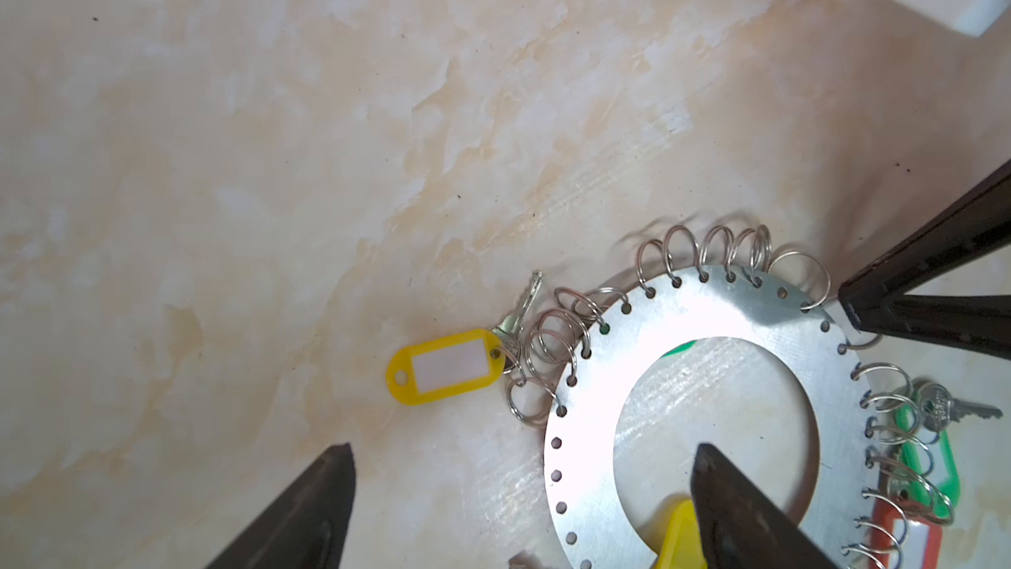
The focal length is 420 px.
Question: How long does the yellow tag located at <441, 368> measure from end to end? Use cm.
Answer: about 4.9 cm

